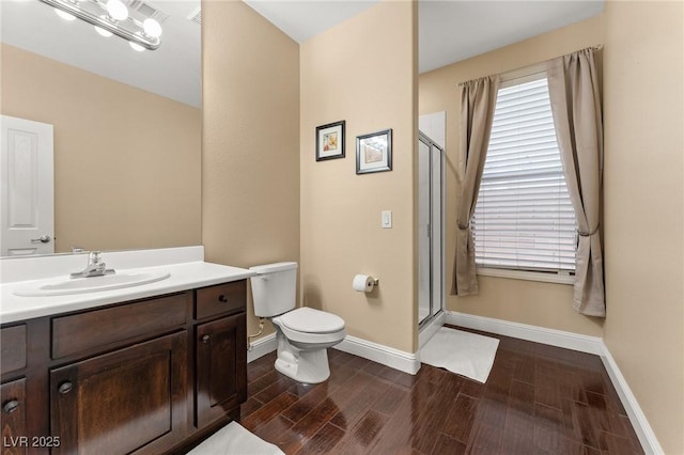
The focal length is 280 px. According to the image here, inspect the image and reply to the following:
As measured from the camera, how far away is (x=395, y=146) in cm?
211

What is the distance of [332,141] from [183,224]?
4.44 feet

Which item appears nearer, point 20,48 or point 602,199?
point 20,48

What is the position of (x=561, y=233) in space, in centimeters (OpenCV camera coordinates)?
(193, 5, 246)

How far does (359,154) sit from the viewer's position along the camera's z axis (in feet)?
7.51

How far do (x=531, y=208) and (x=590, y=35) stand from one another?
1481 mm

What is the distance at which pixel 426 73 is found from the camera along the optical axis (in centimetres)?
311

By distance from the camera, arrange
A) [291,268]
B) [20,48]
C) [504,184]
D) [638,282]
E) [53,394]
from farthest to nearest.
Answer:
[504,184], [291,268], [638,282], [20,48], [53,394]

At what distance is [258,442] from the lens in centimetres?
139

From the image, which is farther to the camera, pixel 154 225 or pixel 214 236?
pixel 214 236

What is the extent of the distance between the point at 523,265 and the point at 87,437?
3114 mm

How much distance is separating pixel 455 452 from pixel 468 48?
319 centimetres

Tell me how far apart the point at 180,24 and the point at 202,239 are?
4.58ft

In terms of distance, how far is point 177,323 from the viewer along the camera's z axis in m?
1.25

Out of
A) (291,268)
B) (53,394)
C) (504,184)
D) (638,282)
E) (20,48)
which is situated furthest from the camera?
(504,184)

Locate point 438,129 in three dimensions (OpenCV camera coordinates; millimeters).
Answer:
(1047, -1058, 3027)

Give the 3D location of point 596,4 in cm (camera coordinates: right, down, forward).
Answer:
(199, -174, 219)

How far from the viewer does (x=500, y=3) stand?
7.12 ft

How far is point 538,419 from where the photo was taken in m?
1.56

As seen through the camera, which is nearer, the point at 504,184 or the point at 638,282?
the point at 638,282

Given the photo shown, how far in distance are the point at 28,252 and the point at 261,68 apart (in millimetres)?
1899

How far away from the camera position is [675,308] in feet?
3.81

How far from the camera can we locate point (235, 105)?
2098 millimetres
